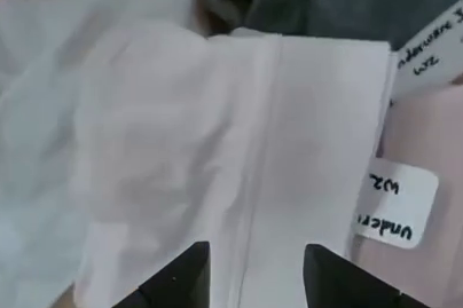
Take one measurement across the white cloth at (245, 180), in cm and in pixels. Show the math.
True span ≈ 13.1 cm
Edge pixels: (78, 139), (354, 207)
Span in pixels = sqrt((354 - 78)^2 + (207 - 139)^2) = 284 px
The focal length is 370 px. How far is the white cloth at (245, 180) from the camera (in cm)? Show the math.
Depth = focal length * true span / span in pixels = 370 * 13.1 / 284 = 17.1 cm
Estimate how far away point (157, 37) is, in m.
0.171
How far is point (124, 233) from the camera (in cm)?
17.7
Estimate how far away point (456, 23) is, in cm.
17.7
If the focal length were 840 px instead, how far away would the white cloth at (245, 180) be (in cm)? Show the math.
Depth = focal length * true span / span in pixels = 840 * 13.1 / 284 = 38.7 cm
